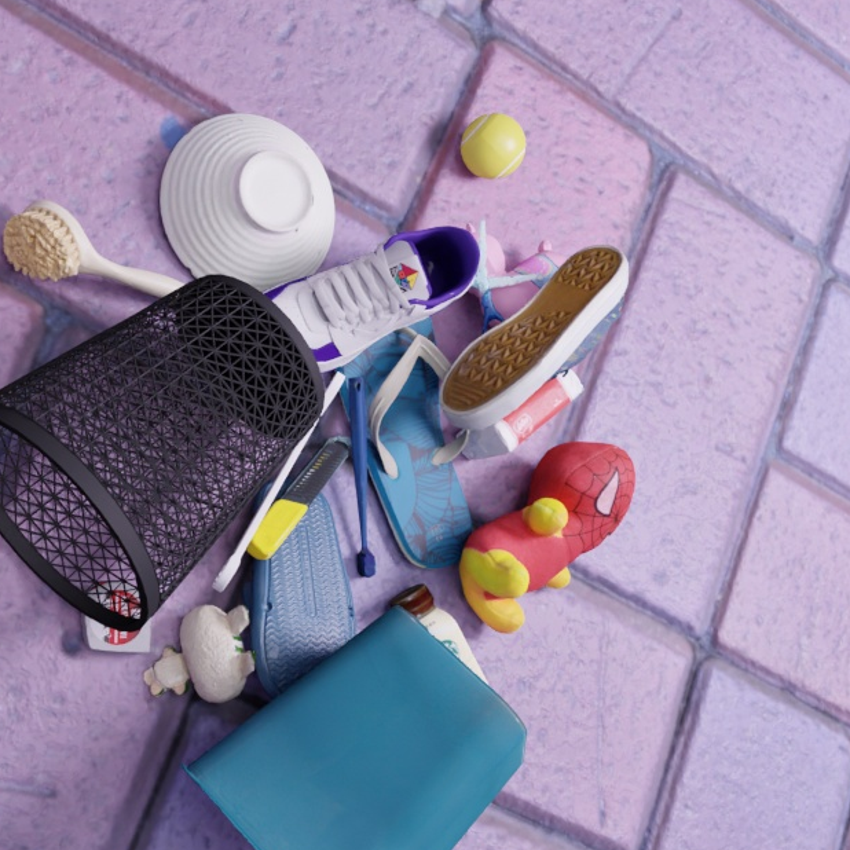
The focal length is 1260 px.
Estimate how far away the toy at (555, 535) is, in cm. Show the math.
Edge pixels: (622, 448), (472, 610)
Physical size across the line of sight ≈ 21.4 cm
Size in the image = √((622 − 472)² + (610 − 448)²) = 221 px
Depth = focal length × physical size / size in the image = 1260 × 21.4 / 221 = 122.0 cm
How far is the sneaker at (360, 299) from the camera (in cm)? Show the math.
Edge pixels: (296, 330), (476, 239)
Physical size across the line of sight ≈ 18.2 cm
Size in the image = √((476 − 296)² + (330 − 239)²) = 202 px
Depth = focal length × physical size / size in the image = 1260 × 18.2 / 202 = 113.5 cm
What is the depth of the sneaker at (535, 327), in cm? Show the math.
Edge pixels: (446, 417), (626, 259)
Physical size across the line of sight ≈ 22.6 cm
Size in the image = √((626 − 446)² + (417 − 259)²) = 240 px
Depth = focal length × physical size / size in the image = 1260 × 22.6 / 240 = 118.7 cm
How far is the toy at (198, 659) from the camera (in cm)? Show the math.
Edge pixels: (146, 670), (254, 670)
Physical size across the line of sight ≈ 9.4 cm
Size in the image = 254 − 146 = 108 px
Depth = focal length × physical size / size in the image = 1260 × 9.4 / 108 = 109.7 cm
